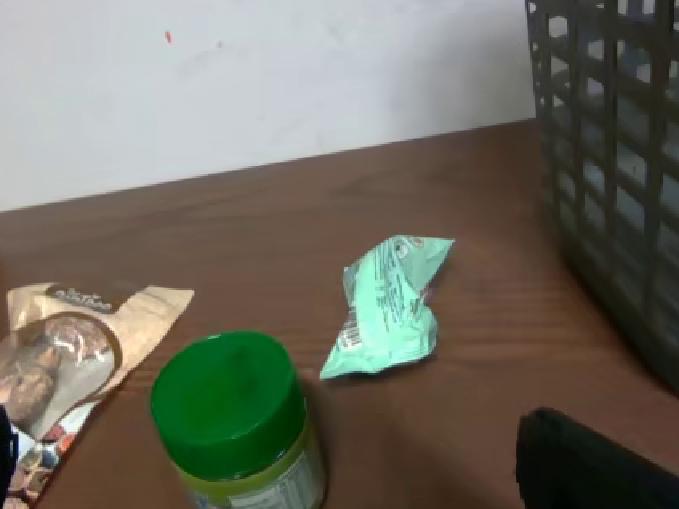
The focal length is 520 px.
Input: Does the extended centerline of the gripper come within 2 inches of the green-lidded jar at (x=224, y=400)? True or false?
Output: false
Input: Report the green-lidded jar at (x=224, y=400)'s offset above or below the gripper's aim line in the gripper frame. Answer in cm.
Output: 8.3 centimeters down
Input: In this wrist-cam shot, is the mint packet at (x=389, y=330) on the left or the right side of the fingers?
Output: right
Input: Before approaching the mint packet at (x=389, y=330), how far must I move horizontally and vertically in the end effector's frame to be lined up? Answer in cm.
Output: 7.2 centimeters right; 9.7 centimeters down
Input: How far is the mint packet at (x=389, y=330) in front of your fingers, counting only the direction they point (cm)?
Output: 17.3 centimeters
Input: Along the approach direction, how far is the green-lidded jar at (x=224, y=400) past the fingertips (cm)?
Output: 10.0 centimeters
